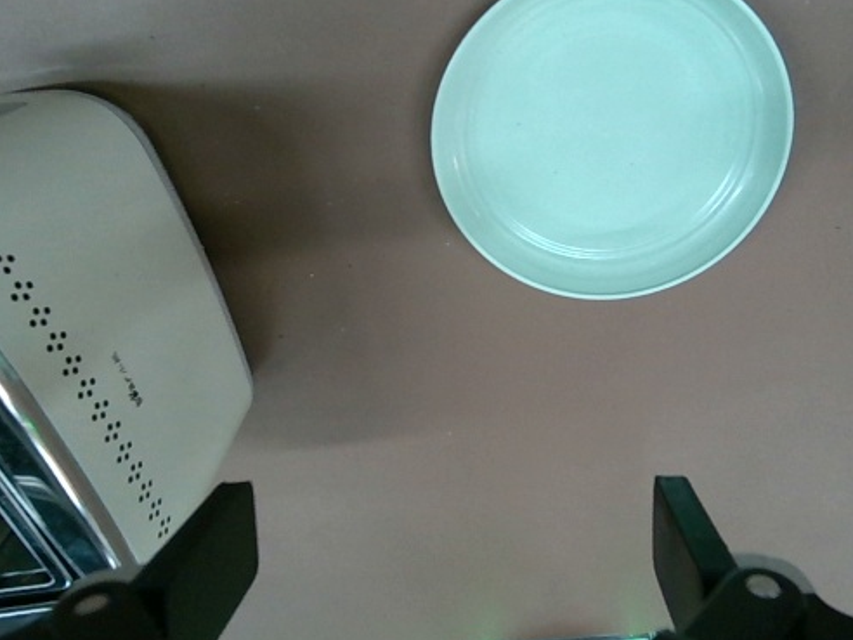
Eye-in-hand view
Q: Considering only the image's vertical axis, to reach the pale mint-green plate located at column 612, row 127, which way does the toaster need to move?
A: Up
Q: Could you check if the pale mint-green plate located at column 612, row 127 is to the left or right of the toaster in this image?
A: Right
